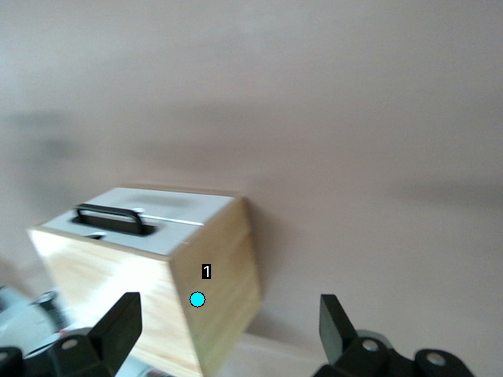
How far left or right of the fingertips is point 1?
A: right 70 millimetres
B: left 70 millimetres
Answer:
B
